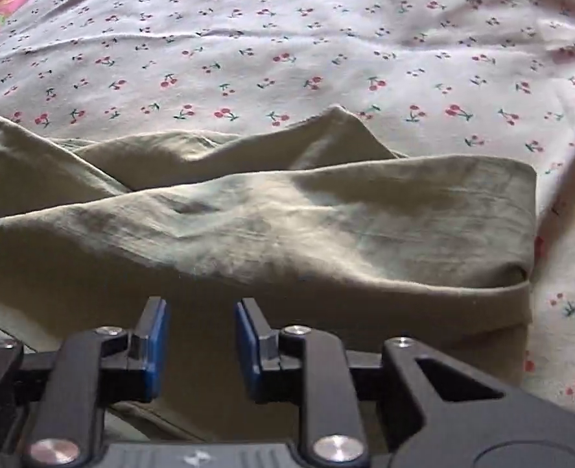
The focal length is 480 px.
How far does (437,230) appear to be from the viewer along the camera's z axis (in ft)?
0.650

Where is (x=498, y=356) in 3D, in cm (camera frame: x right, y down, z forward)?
(8.7, 4.9, 17.9)

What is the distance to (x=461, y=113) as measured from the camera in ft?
0.954

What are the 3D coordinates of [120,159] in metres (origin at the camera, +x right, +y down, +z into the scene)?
(-0.092, -0.041, 0.255)

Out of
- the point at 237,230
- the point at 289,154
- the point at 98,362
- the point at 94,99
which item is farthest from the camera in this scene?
the point at 94,99

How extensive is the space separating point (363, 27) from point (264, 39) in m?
0.086

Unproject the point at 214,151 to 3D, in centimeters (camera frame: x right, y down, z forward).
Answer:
(-4.0, -4.5, 26.0)

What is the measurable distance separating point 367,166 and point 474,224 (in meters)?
0.054

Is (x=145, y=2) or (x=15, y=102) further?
(x=145, y=2)

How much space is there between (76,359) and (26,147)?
8.12 inches

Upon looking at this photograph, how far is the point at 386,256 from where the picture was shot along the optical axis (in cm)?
19.4

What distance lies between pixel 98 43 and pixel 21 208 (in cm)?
22.3

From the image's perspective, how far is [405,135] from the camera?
288 mm

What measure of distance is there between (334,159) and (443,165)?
0.210 feet

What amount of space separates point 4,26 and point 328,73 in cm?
42.9

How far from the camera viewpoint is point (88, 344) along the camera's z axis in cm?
8.8

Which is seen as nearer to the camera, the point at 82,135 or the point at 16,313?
the point at 16,313

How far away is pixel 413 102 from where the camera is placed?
305mm

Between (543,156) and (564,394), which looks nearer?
(564,394)

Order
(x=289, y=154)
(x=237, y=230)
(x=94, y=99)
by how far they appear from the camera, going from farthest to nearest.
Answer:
1. (x=94, y=99)
2. (x=289, y=154)
3. (x=237, y=230)

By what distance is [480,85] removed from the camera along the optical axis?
0.309m

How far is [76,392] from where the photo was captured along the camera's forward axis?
69mm

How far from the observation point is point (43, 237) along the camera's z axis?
8.32 inches
